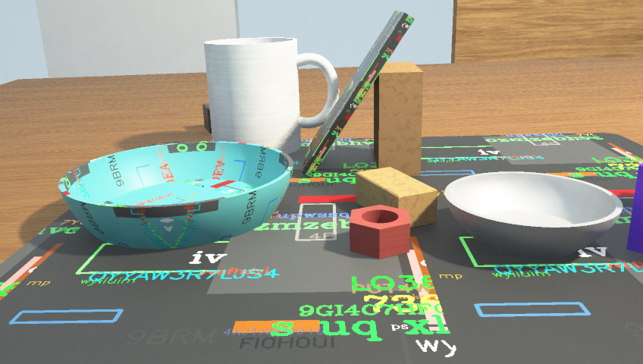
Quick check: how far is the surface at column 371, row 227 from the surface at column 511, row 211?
103 mm.

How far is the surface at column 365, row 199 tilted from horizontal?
90°.

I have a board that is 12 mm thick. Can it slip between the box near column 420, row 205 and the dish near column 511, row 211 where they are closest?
No.

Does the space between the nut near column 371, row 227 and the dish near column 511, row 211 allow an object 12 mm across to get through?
Yes.

